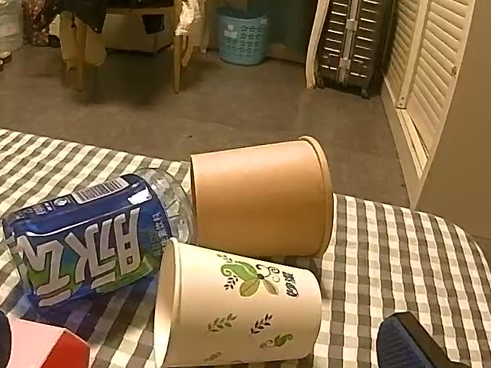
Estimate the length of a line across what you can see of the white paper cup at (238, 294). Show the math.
Actual span: about 5.6 cm
Opposite edges: (233, 363), (242, 257)
Span in the image = sqrt((242 - 233)^2 + (363 - 257)^2) = 106 px
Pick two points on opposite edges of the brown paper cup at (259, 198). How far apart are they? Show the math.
Actual span: about 9.1 cm
Opposite edges: (194, 202), (332, 195)
Span in the image = sqrt((332 - 194)^2 + (202 - 195)^2) = 138 px
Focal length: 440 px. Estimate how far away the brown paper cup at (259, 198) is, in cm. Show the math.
Distance = focal length * actual span / span in the image = 440 * 9.1 / 138 = 29.0 cm
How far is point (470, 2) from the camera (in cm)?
93.3
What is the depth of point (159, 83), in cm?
216.2
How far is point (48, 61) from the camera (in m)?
2.391
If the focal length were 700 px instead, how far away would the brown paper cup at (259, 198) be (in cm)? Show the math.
Distance = focal length * actual span / span in the image = 700 * 9.1 / 138 = 46.2 cm
